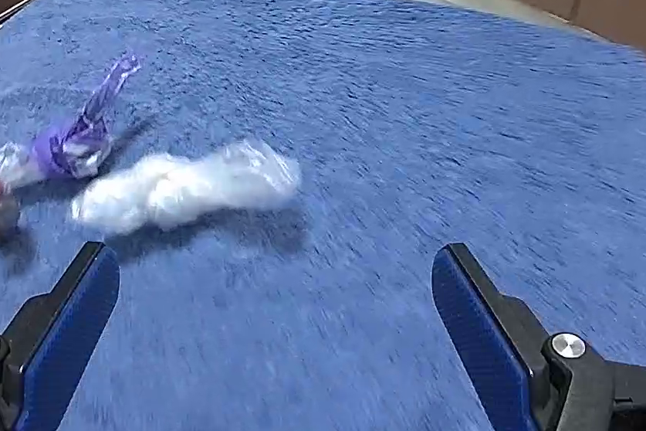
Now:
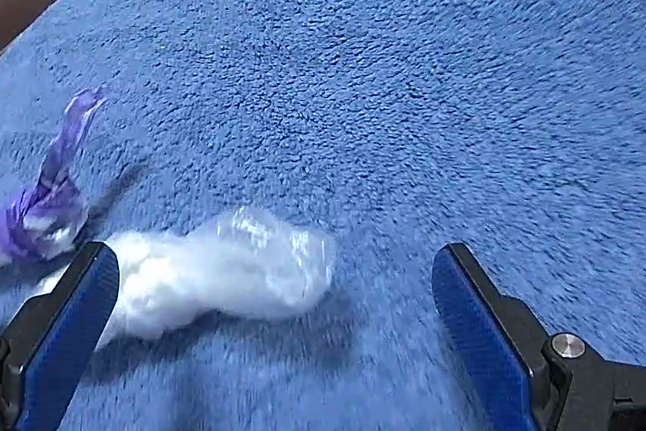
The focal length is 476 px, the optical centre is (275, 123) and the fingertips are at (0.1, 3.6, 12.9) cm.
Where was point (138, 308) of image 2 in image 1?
[165, 202]
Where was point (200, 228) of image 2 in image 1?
[208, 155]
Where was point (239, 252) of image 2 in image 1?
[243, 166]
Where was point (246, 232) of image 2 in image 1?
[249, 156]
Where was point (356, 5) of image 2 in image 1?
[316, 31]
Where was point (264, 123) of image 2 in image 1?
[245, 101]
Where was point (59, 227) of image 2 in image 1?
[90, 154]
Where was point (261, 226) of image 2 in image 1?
[258, 152]
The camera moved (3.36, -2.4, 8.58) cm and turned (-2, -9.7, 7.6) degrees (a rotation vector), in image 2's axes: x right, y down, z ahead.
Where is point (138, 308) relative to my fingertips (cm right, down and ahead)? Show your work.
Match in image 1: (165, 202)
Lens distortion: noticeable, but triangulation still works here
With the camera's turn undone = (165, 202) rotated by (2, 9.7, -7.6) degrees = (258, 192)
Shift in x = 258 − 138 = 120 px
Pixels from centre = 258 − 275 = -17 px
Depth = (focal length × move right − pixels from centre × move ahead) / shift = (476 × 3.36 − (-17) × 8.58) / 120 = (1599.36 − (-145.86)) / 120 = 1745.22 / 120 = 14.5 cm
Right of the camera ≈ -4.6 cm
Down from the camera ≈ 6.2 cm
Offset = (right, down, depth) − fingertips = (-4.6, 6.2, 14.5) − (0.1, 3.6, 12.9) = (-4.7, 2.6, 1.6) cm
If I closed now, would that point be between the fingertips? no
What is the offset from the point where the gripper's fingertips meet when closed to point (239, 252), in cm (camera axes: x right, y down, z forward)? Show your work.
Match in image 1: (243, 166)
Lens distortion: small
With the camera's turn undone = (243, 166) rotated by (2, 9.7, -7.6) degrees = (328, 148)
Shift in y = 148 − 252 = -104 px
Pixels from centre = 148 − 123 = 25 px
Depth = (focal length × move down − pixels from centre × move ahead) / shift = (476 × (-2.4) − 25 × 8.58) / (-104) = (-1142.4 − 214.5) / (-104) = -1356.9 / (-104) = 13.0 cm
Right of the camera = (x − centre x) × depth / focal length = (239 − 275) × 13.0 / 476 = -1.0 cm
Down from the camera = (y − centre y) × depth / focal length = (252 − 123) × 13.0 / 476 = 3.5 cm
Offset = (right, down, depth) − fingertips = (-1.0, 3.5, 13.0) − (0.1, 3.6, 12.9) = (-1.1, -0.1, 0.1) cm
If I closed now, would that point be between the fingertips? yes
